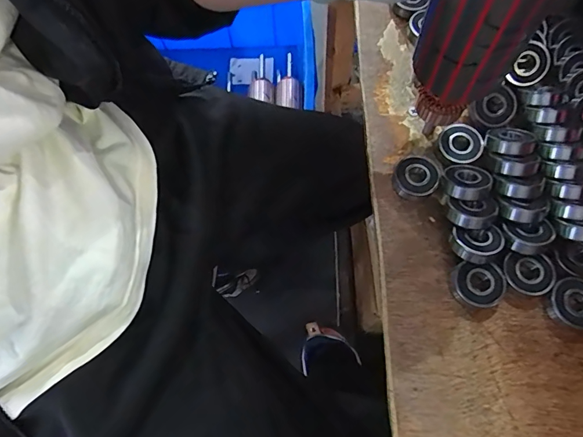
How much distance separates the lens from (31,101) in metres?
0.244

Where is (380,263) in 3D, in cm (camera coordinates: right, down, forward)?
(5.9, 3.0, 26.9)

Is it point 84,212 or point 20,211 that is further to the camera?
point 84,212

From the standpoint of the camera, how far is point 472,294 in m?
0.247

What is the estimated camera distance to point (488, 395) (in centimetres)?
23.5

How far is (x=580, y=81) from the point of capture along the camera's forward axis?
0.936ft

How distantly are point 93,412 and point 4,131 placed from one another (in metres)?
0.203

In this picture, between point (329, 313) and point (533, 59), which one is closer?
point (533, 59)

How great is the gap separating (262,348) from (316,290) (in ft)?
2.047

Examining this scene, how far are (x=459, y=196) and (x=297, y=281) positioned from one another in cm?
78.4

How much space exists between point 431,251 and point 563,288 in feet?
0.265

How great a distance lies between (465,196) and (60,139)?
282mm

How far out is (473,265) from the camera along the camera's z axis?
252 millimetres

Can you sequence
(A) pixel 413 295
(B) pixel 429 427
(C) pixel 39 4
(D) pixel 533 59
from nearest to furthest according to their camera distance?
(C) pixel 39 4 < (B) pixel 429 427 < (A) pixel 413 295 < (D) pixel 533 59

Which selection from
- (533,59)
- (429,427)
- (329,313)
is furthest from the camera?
(329,313)

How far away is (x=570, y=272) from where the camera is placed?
0.818 feet

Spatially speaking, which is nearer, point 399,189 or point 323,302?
point 399,189

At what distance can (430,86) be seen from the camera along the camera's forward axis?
0.753 ft

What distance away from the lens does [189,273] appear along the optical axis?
34.5cm

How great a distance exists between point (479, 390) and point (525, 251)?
0.090 meters

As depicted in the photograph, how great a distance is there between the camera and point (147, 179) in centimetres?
35.2

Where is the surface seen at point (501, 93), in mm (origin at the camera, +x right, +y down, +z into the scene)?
(153, -91, 295)

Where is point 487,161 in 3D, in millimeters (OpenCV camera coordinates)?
(134, -39, 276)
